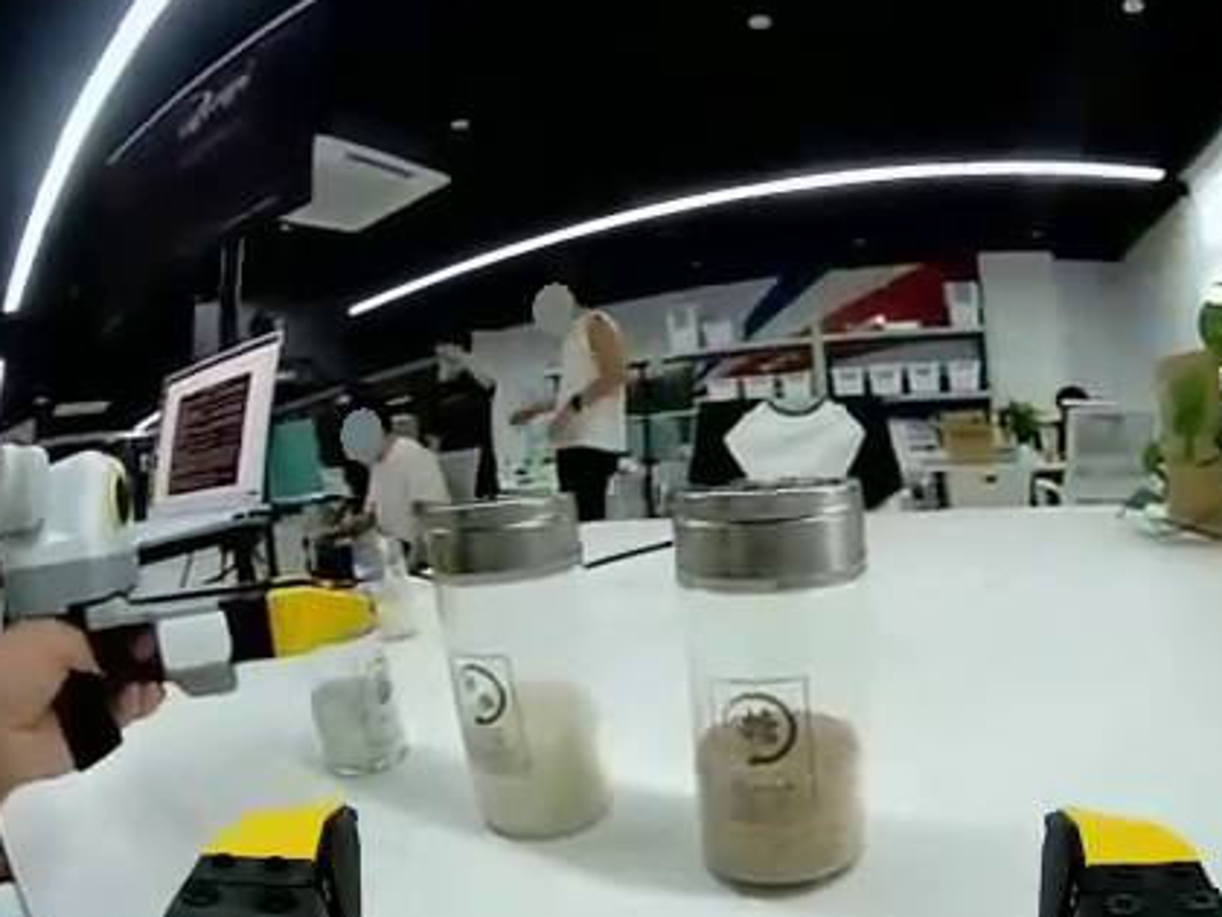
Would the jar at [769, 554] lead if the jar and the plant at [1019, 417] got reeled in toward the camera together? yes
When pixel columns are numbered from the right, which object has the smaller column index, the plant or the jar? the plant
Towing the plant and the jar away from the lens together, is the plant the trailing one? no
If a pointer landed on the jar when it was meant for the plant, which direction would correct it, right or left? right
